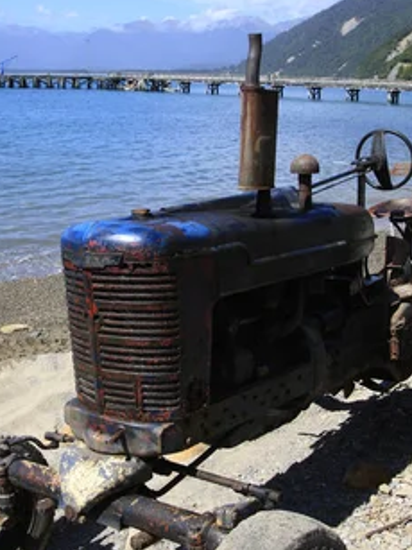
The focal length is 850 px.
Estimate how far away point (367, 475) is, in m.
5.34
